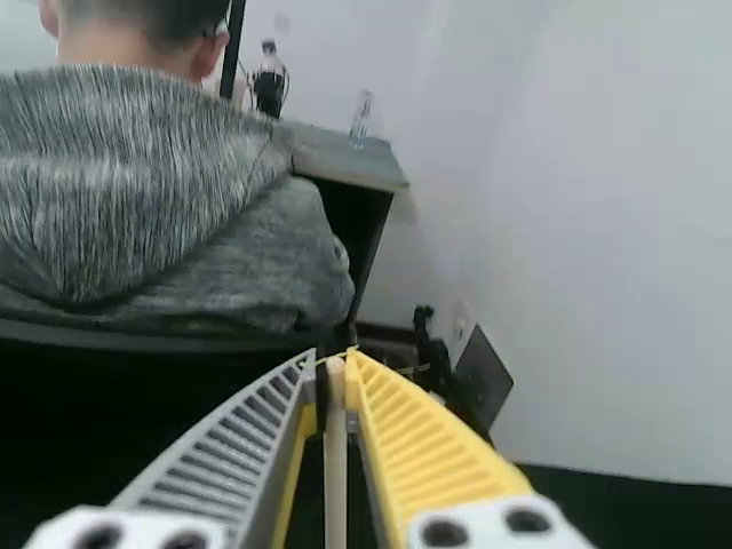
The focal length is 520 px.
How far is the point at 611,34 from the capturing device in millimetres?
1029

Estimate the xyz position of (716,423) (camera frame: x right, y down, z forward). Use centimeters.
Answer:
(51.7, 22.2, 74.0)

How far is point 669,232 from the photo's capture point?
0.849 metres

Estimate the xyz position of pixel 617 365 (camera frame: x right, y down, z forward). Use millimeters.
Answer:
(471, 174, 934)

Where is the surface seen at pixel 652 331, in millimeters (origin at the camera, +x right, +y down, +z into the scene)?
(494, 104, 864)

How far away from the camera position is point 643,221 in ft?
2.968

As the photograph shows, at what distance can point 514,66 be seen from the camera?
4.403ft

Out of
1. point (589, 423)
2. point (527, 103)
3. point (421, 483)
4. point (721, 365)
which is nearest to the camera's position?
point (421, 483)

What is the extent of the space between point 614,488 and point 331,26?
142.7 centimetres

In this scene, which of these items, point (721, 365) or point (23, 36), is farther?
point (23, 36)

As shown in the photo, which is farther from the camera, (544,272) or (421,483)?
(544,272)

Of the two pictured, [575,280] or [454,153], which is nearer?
[575,280]

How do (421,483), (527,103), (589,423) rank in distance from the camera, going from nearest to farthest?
1. (421,483)
2. (589,423)
3. (527,103)

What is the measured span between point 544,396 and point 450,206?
0.699 meters

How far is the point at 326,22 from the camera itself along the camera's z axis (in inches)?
61.39

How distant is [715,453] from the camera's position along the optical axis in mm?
736

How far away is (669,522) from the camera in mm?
557

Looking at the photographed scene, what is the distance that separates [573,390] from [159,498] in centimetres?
109.0

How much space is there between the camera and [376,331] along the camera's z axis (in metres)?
1.903

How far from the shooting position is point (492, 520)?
0.072 metres

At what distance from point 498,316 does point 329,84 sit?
0.887 meters

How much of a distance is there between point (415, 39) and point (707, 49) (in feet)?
3.036

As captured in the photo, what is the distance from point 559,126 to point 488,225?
33.1cm
